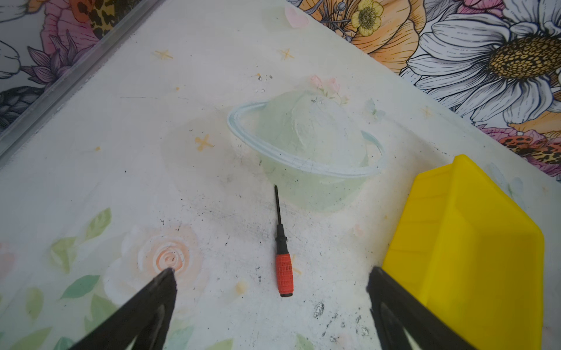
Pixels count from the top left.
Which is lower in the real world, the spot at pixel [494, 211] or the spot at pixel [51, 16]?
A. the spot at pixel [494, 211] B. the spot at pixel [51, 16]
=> B
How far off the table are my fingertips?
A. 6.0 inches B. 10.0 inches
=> A
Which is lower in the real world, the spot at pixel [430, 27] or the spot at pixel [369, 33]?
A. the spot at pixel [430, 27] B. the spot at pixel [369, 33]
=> B
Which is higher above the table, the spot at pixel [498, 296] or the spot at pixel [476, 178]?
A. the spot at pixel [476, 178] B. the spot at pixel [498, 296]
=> A
